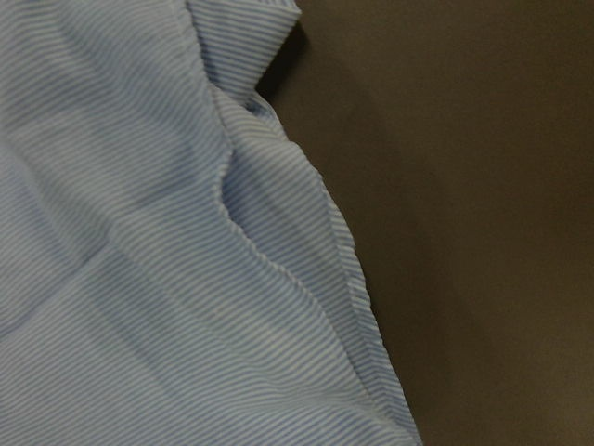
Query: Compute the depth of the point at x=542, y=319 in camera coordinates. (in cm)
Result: Approximately 17.5 cm.
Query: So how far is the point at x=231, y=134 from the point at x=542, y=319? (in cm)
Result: Approximately 14.6 cm.
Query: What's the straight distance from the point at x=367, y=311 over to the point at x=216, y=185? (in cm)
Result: Approximately 8.0 cm.
